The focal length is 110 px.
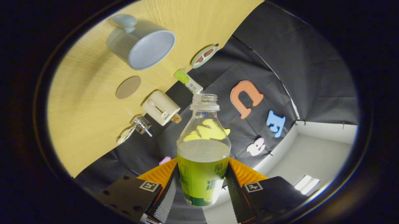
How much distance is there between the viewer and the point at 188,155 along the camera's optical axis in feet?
0.294

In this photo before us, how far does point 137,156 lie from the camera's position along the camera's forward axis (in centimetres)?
78.9

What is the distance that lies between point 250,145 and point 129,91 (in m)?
1.115

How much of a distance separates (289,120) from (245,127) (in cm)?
69.4

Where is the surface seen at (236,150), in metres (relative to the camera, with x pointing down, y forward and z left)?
(0.441, 0.932, -0.367)

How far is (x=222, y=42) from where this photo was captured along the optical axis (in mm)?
564

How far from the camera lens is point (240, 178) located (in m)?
0.074

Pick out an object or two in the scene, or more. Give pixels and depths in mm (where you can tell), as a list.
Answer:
- pale blue cup [144,45]
- small white toaster [161,108]: 477 mm
- wooden table [90,103]
- round brown coaster [128,87]: 301 mm
- green-and-white tube [188,81]: 503 mm
- small round plate [204,56]: 528 mm

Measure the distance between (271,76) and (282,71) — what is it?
142mm

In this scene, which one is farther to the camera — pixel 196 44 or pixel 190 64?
pixel 190 64

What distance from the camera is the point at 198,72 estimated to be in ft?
2.360

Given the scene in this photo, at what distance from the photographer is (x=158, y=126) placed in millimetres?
771

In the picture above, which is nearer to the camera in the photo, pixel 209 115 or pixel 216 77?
pixel 209 115

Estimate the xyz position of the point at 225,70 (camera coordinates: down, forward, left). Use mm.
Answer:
(-375, 734, -199)

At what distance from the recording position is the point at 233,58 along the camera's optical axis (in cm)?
71.2

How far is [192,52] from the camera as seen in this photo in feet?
1.479

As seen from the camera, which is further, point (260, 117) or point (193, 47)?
point (260, 117)

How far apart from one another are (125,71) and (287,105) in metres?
1.400
